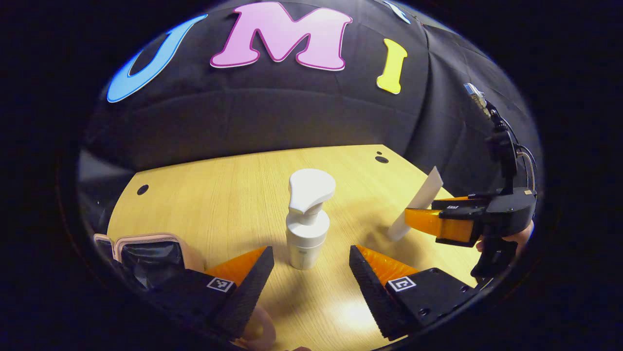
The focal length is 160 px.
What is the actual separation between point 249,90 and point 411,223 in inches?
19.21

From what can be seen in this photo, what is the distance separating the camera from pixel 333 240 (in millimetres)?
279

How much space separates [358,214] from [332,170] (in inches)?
7.26

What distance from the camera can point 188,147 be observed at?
380 millimetres

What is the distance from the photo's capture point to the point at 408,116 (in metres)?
0.59

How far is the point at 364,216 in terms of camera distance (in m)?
0.34

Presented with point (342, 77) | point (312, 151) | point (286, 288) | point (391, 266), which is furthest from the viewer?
point (312, 151)

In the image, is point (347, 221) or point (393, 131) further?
point (393, 131)

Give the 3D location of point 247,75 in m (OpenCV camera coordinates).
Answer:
(-0.174, -0.301, 0.292)

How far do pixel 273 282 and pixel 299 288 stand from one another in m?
0.04

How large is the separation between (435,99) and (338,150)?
0.65m

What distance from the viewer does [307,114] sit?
452 mm

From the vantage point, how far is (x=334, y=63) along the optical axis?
0.33 meters

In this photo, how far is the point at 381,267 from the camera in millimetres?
94

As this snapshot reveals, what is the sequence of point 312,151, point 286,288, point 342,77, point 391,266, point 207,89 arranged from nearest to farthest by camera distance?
point 391,266
point 286,288
point 207,89
point 342,77
point 312,151

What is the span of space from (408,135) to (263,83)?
2.335 ft

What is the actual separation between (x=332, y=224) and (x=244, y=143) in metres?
0.38

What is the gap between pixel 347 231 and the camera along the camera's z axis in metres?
0.30

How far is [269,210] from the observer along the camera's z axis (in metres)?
0.33

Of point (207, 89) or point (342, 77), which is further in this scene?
point (342, 77)

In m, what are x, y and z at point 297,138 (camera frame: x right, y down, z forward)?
(-0.059, -0.153, 0.509)

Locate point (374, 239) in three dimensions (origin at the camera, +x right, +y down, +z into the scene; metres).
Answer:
(0.122, 0.140, 0.286)

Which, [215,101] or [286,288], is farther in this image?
[215,101]
